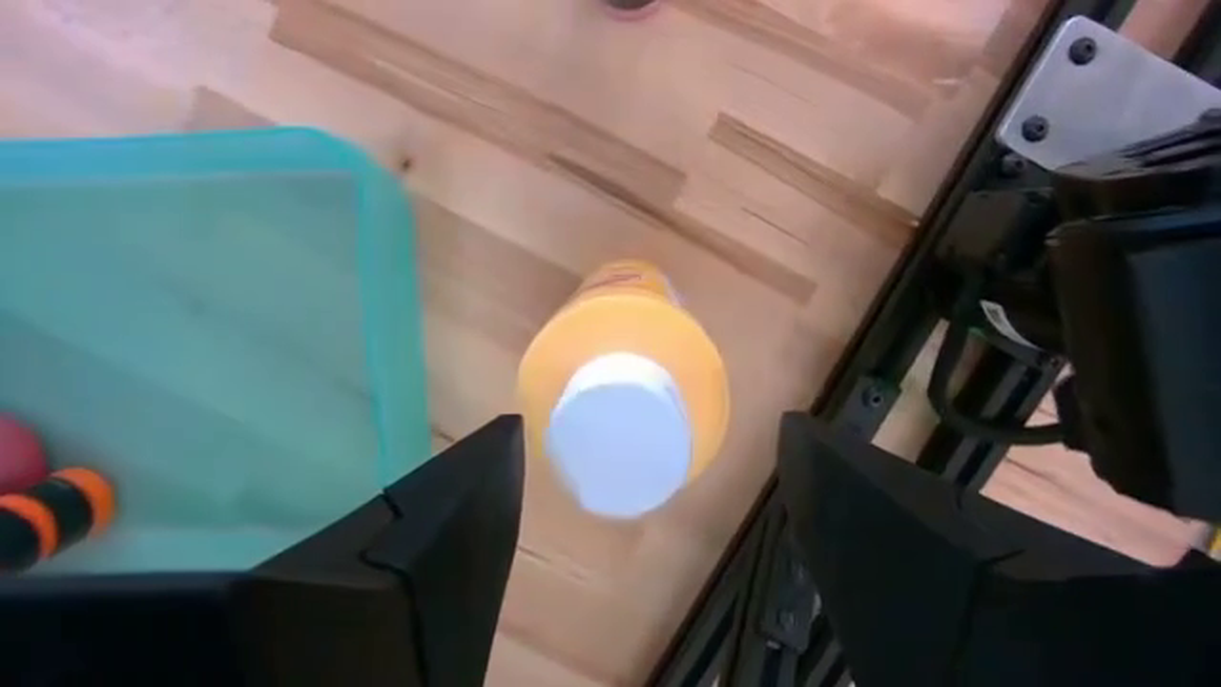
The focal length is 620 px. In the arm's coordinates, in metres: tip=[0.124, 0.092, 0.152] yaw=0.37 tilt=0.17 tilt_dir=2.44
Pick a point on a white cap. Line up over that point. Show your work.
White cap: at (617, 430)
Spot straight below the gripper: (666, 435)
Gap right in the picture ≈ -0.009 m
Gap up in the picture ≈ 0.000 m
Picture right, in the arm's axes = (cos(yaw), sin(yaw)) = (cos(0.37), sin(0.37)) = (0.932, 0.362)
Picture up, in the arm's axes = (-sin(yaw), cos(yaw)) = (-0.362, 0.932)
Move = gap right · picture right + gap up · picture up = -0.009 · (0.932, 0.362) + 0.000 · (-0.362, 0.932) = (-0.008, -0.003) m
Goal = tip + move = (0.124, 0.092) + (-0.008, -0.003) = (0.116, 0.089) m
Distance to move = √((-0.008)² + (-0.003)²) = 0.009 m
Lined up to begin with (within 0.02 m)? 0.009 < 0.02, so yes
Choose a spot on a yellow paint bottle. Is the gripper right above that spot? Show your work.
Yellow paint bottle: at (620, 373)
Spot straight below the gripper: (666, 435)
Gap right in the picture ≈ -0.009 m
Gap up in the picture ≈ 0.010 m
Picture right, in the arm's axes = (cos(yaw), sin(yaw)) = (cos(0.37), sin(0.37)) = (0.932, 0.362)
Picture up, in the arm's axes = (-sin(yaw), cos(yaw)) = (-0.362, 0.932)
Move = gap right · picture right + gap up · picture up = -0.009 · (0.932, 0.362) + 0.010 · (-0.362, 0.932) = (-0.012, 0.006) m
Goal = tip + move = (0.124, 0.092) + (-0.012, 0.006) = (0.112, 0.098) m
Distance to move = √((-0.012)² + 0.006²) = 0.013 m
Lined up (within 0.02 m)? 0.013 < 0.02, so yes
